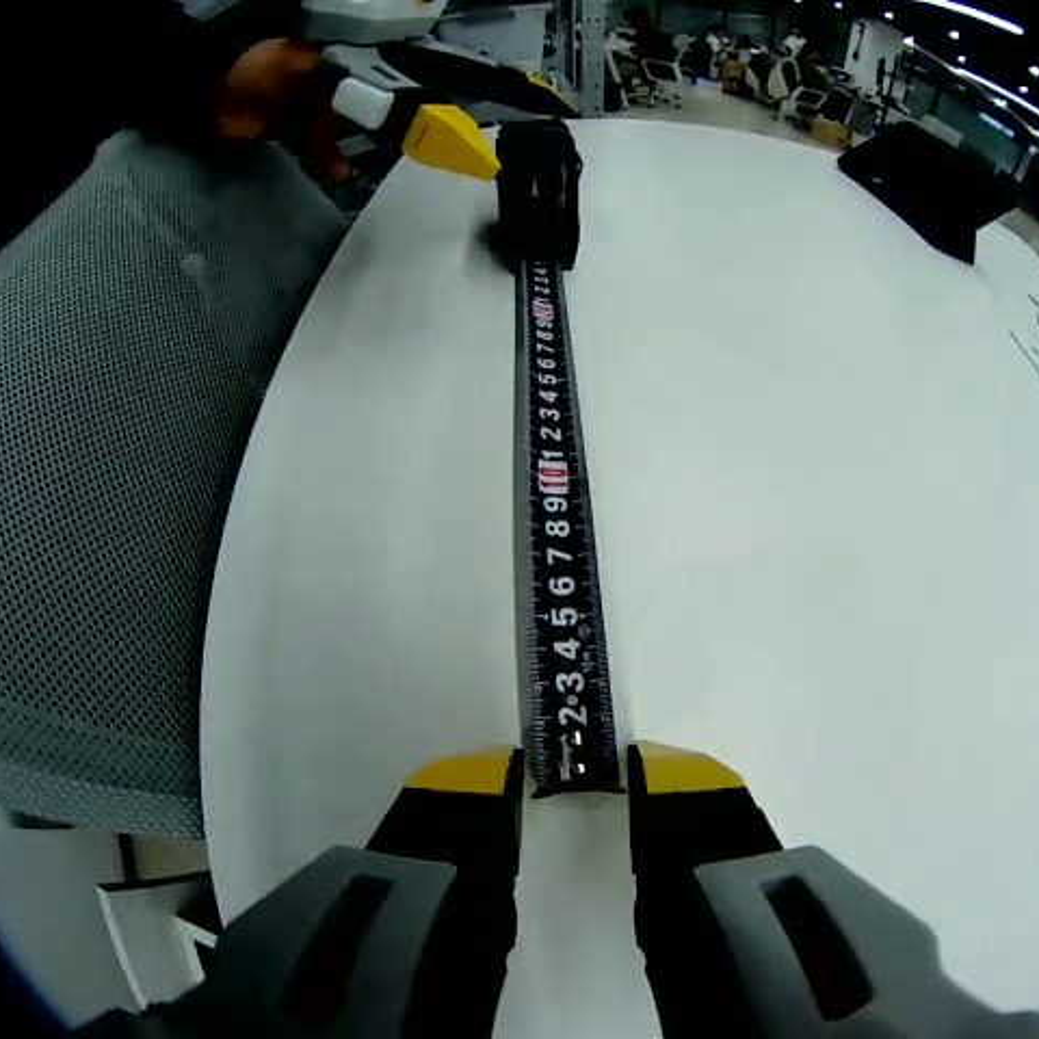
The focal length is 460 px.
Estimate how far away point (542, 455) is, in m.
0.164
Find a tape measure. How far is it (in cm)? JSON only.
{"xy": [574, 756], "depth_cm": 11.4}
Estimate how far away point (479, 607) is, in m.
0.152
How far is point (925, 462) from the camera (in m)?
0.172
